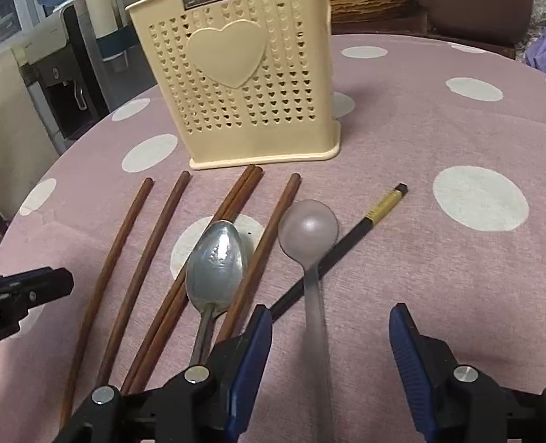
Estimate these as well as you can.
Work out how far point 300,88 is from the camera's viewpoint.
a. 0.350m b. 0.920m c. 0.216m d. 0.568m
c

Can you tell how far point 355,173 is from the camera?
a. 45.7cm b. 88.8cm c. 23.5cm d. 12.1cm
c

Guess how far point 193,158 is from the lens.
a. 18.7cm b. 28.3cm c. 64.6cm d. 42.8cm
b

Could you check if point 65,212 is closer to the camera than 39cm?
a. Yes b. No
a

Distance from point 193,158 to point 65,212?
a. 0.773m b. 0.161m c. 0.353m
b

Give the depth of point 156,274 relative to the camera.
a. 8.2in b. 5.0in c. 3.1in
a

